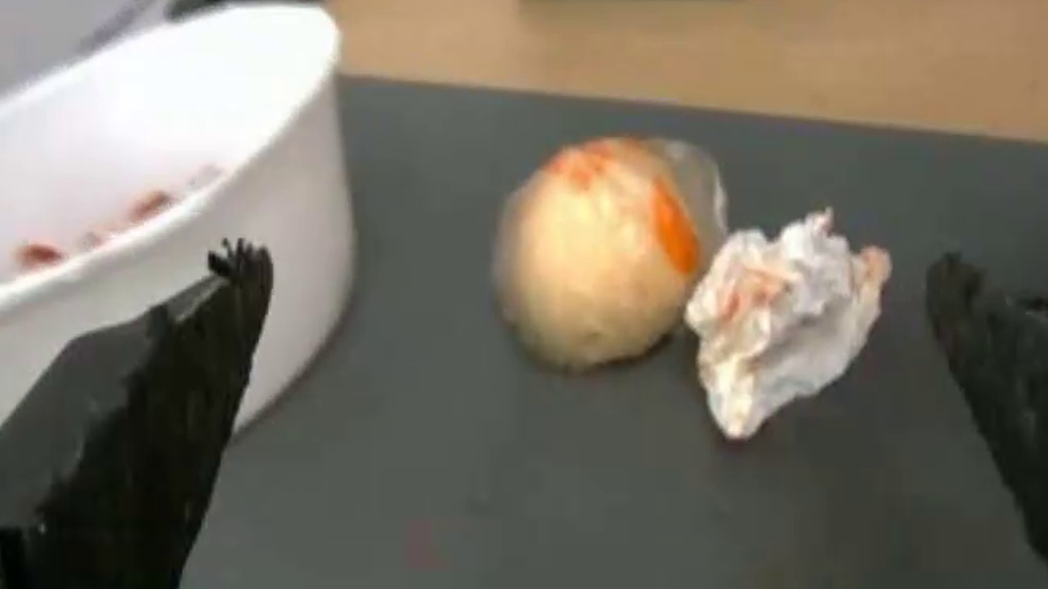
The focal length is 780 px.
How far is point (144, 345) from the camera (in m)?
0.092
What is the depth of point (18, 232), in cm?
40.6
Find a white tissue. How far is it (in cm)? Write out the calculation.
Location: (785, 310)
Opposite edges: (708, 273), (844, 371)
Span in pixels = sqrt((844 - 708)^2 + (371 - 273)^2) = 168 px
Real span: about 5.8 cm
Distance from the camera = focal length * real span / span in pixels = 780 * 5.8 / 168 = 26.9 cm
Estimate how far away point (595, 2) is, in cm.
62.3
